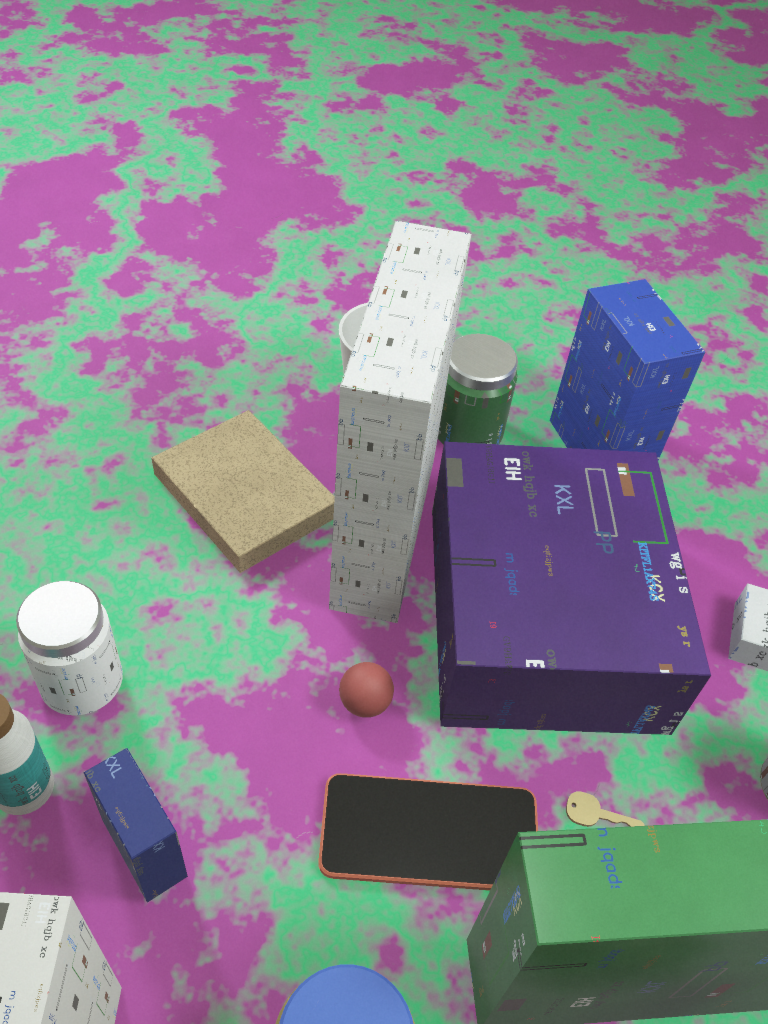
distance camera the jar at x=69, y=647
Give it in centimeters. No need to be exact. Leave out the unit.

66

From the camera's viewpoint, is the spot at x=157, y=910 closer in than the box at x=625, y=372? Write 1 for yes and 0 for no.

1

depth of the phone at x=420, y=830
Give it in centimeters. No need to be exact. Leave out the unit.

69

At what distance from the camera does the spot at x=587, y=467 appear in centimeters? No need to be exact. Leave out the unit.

81

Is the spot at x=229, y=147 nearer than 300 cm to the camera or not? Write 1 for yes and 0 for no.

1

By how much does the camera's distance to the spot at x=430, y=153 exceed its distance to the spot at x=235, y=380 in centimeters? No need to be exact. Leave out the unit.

31

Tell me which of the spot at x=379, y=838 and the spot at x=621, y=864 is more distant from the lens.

spot at x=379, y=838

